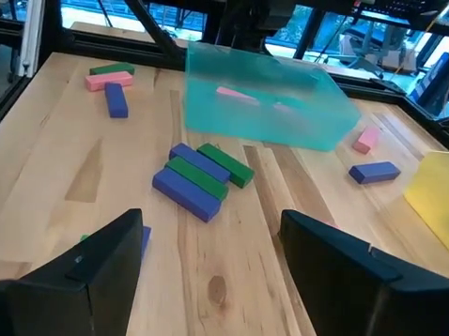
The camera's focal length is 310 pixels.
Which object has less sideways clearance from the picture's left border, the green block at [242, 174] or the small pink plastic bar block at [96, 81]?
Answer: the small pink plastic bar block
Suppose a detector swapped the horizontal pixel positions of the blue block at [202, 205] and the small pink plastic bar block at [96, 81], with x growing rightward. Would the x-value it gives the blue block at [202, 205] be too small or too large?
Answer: too small
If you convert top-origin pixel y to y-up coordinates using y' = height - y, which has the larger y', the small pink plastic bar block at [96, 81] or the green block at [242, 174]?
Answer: the small pink plastic bar block
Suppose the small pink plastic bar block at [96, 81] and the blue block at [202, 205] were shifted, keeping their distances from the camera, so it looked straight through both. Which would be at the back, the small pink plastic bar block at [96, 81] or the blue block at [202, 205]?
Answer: the small pink plastic bar block
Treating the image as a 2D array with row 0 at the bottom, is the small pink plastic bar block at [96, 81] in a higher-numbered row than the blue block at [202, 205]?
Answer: yes
